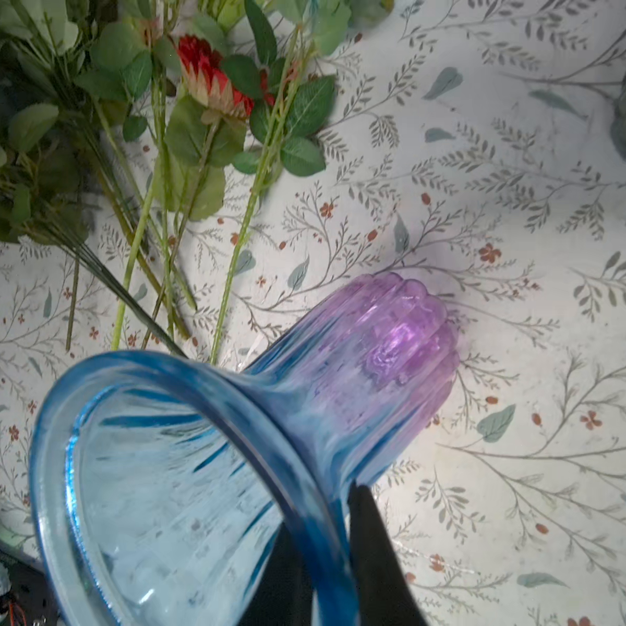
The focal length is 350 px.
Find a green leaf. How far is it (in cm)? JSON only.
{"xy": [301, 157], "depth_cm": 31.5}
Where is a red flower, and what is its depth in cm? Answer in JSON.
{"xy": [204, 79], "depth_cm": 28.4}
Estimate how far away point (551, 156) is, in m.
0.255
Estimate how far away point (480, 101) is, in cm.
27.2
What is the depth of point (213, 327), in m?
0.348
